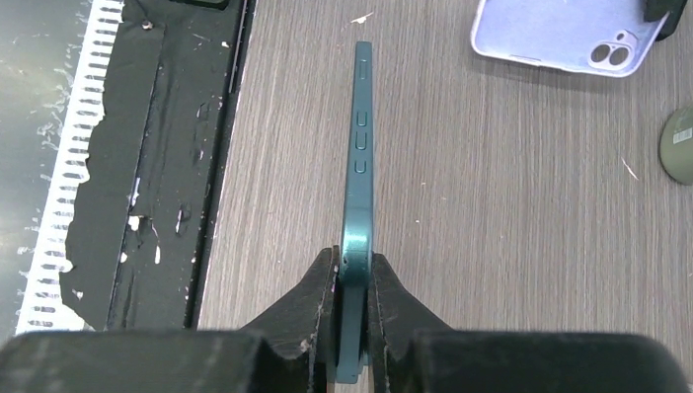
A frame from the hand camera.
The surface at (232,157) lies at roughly 0.38 m from the camera.
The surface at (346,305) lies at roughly 0.11 m from the camera.
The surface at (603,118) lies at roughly 0.41 m from the camera.
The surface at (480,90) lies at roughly 0.40 m from the camera.
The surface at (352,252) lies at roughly 0.10 m from the camera.
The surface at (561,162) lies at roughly 0.40 m from the camera.
